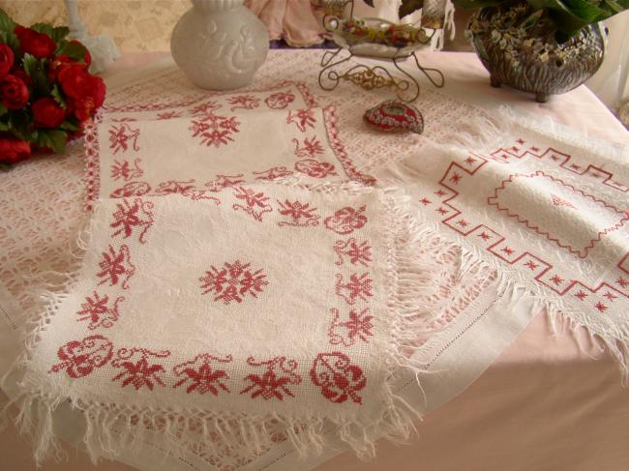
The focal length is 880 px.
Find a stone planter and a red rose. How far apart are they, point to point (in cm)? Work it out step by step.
Stone planter: pixel (533, 51), depth ≈ 123.9 cm
Red rose: pixel (35, 43), depth ≈ 115.8 cm
Difference across the image ≈ 67.8 cm
Depth difference = 123.9 − 115.8 = 8.1 cm
Total distance = √(difference across the image² + depth difference²) = √(67.8² + 8.1²) = 68.3 cm
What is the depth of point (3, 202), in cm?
107.9
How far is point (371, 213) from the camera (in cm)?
102.3
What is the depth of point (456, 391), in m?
0.91
